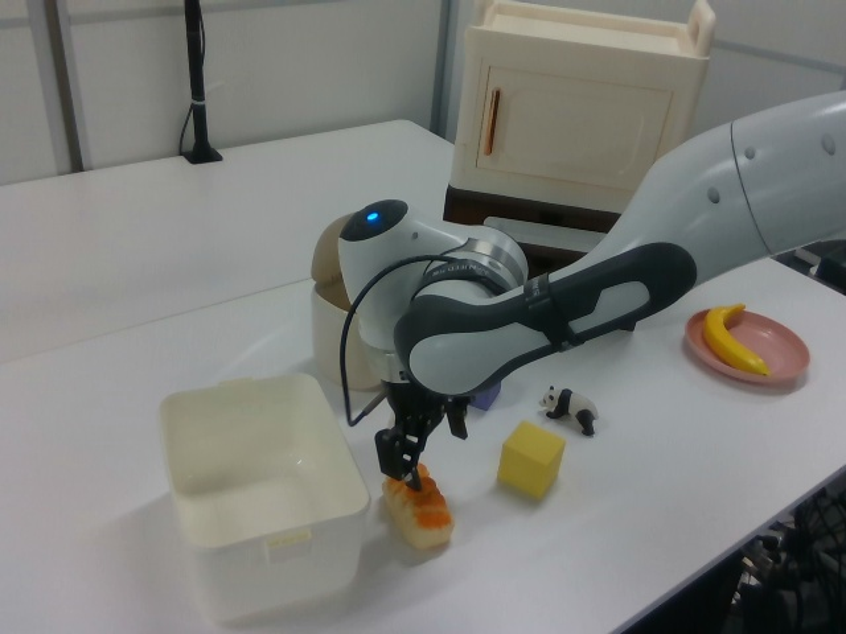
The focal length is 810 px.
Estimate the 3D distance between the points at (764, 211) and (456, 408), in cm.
44.6
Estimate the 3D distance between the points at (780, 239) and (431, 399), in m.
0.39
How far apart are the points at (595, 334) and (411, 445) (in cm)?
32.6
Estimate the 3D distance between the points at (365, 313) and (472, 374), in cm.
15.3
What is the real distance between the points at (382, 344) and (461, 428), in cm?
22.2
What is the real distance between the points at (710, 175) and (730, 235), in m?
0.05
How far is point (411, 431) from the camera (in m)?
0.88
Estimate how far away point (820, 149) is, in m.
0.56
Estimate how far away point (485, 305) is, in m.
0.66
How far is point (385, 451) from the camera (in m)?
0.88
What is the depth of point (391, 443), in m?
0.86
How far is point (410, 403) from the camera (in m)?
0.86
